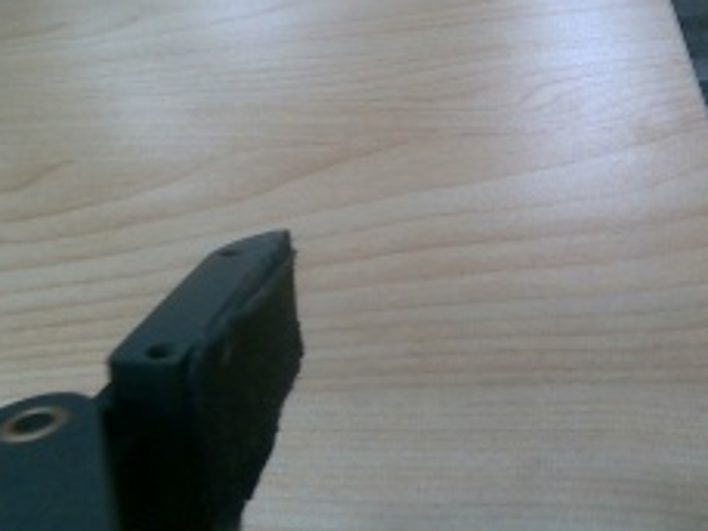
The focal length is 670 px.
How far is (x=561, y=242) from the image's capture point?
6.22 inches

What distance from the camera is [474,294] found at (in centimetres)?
15.4

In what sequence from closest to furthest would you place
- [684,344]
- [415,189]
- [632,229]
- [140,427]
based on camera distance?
[140,427] → [684,344] → [632,229] → [415,189]

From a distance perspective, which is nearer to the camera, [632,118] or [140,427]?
[140,427]

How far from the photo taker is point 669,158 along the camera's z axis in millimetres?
169

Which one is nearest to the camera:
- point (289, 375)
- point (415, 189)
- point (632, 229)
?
point (289, 375)

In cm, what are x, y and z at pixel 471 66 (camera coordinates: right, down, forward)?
(3.9, -6.7, 21.9)

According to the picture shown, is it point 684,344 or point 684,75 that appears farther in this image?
point 684,75

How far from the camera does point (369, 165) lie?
0.639 feet

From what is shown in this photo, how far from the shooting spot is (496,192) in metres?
0.17

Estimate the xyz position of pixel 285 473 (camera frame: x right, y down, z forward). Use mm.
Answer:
(-12, 40, 136)

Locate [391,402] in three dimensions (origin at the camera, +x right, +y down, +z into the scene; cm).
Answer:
(0.8, 2.8, 14.0)

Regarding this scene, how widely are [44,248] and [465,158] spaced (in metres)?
0.12

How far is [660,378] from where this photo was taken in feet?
0.42

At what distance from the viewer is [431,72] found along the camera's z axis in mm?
221

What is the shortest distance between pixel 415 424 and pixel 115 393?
0.246 feet

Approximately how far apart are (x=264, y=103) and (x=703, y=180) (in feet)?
0.46

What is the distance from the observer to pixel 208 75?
0.817 feet

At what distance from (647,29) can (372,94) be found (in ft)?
0.32

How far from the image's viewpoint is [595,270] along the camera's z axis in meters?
0.15

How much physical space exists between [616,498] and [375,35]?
7.30 inches

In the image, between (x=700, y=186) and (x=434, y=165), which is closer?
(x=700, y=186)

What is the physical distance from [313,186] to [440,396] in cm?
7.9
